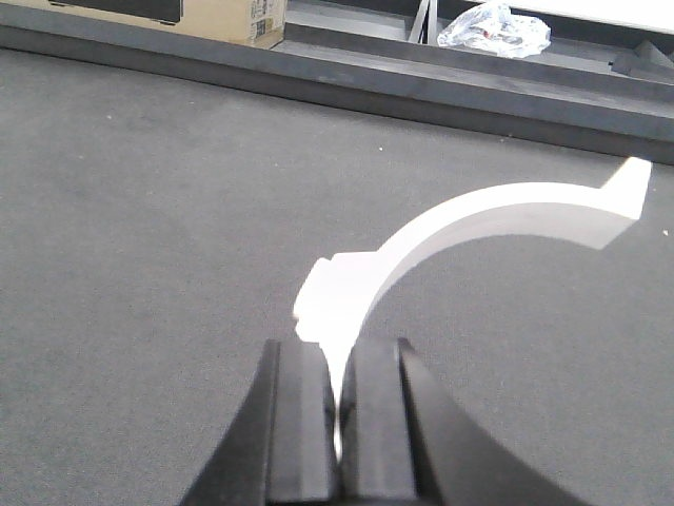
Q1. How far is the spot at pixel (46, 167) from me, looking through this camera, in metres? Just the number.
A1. 0.653

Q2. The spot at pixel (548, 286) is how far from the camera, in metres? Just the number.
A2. 0.571

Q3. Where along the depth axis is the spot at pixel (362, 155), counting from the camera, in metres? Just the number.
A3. 0.760

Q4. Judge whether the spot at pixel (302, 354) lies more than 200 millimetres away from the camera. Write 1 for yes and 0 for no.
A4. 0

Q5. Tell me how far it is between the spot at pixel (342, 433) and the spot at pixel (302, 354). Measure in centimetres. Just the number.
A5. 2.3

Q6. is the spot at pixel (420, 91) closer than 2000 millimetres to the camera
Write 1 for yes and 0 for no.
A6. 1

